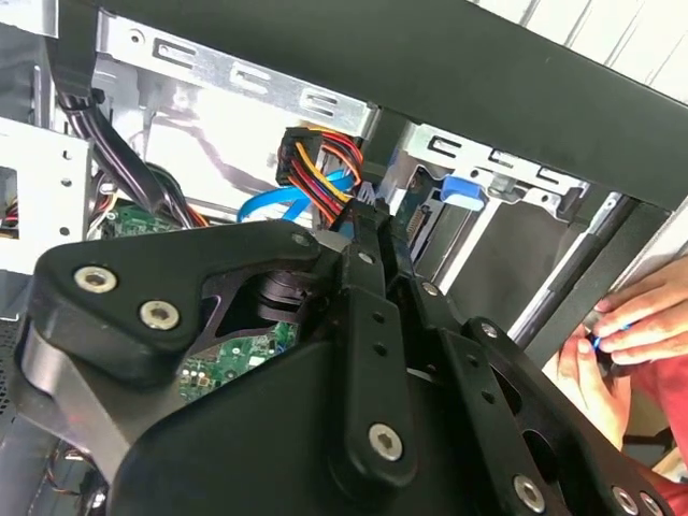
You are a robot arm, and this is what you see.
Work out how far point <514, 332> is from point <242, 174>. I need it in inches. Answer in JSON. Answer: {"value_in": 9}
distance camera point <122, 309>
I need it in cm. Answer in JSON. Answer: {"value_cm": 7}
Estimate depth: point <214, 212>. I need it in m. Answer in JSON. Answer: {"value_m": 0.34}
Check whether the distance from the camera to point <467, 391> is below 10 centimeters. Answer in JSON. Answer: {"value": true}
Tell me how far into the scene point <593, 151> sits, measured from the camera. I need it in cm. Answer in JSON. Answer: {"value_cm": 15}
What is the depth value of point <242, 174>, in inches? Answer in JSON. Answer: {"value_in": 13}
